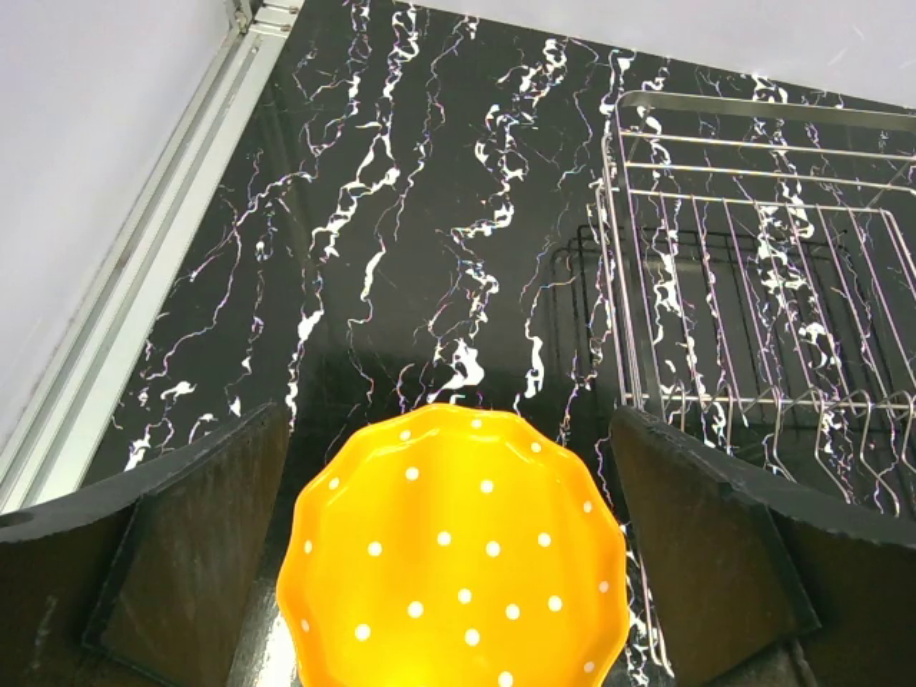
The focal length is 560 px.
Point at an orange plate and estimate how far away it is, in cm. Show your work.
Pixel: (455, 557)
Endpoints: (289, 546), (624, 546)
Apparent size = 624 - 289 = 335 px
Physical size ≈ 19.3 cm
Distance from the camera = focal length * physical size / apparent size = 560 * 19.3 / 335 = 32.3 cm
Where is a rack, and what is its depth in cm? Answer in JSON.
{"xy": [759, 265], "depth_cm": 49.8}
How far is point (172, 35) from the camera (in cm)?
51.3
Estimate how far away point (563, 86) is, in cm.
57.1
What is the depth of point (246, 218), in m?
0.464
